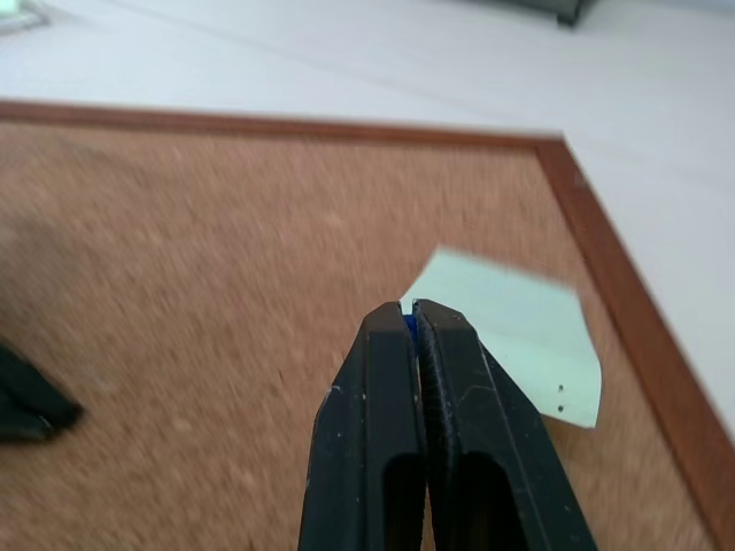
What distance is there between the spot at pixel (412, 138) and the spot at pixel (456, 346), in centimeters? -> 17.4 cm
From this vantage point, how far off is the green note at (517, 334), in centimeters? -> 13.4 cm
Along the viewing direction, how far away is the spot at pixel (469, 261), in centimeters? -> 16.4 cm
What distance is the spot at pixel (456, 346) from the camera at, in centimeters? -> 7.5 cm
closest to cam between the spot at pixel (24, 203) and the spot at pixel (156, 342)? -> The spot at pixel (156, 342)
